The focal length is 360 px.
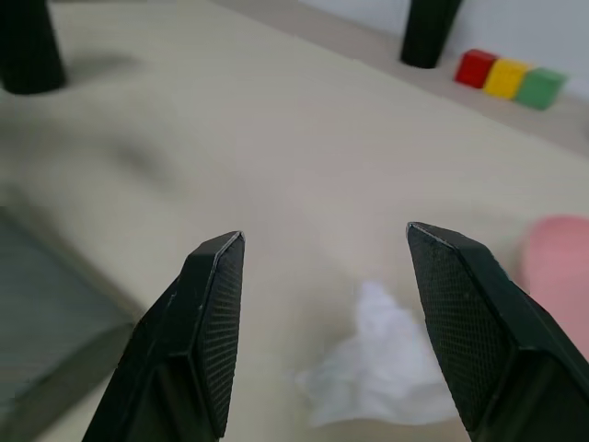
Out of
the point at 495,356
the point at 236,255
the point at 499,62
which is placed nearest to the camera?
the point at 495,356

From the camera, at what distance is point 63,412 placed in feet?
0.479

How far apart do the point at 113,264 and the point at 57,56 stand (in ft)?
0.950

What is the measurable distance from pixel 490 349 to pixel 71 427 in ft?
0.531

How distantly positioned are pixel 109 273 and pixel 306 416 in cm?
13.3

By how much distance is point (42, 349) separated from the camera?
134 millimetres

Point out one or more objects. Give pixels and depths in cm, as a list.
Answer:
- crumpled white wad (373,364): 16.8 cm

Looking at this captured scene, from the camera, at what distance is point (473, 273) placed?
2.71 inches

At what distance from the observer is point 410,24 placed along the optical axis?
529 millimetres

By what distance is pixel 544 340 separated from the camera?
0.058 m

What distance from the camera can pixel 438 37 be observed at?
52.8 centimetres

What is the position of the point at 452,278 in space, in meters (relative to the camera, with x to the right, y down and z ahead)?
(0.033, 0.012, 0.075)

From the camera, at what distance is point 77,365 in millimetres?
139

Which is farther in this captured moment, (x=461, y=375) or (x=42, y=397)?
(x=42, y=397)

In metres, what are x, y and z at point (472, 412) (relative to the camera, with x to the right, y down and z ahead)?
(0.034, 0.036, 0.068)

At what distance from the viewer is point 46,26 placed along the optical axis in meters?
0.348

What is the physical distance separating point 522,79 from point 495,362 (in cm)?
53.1
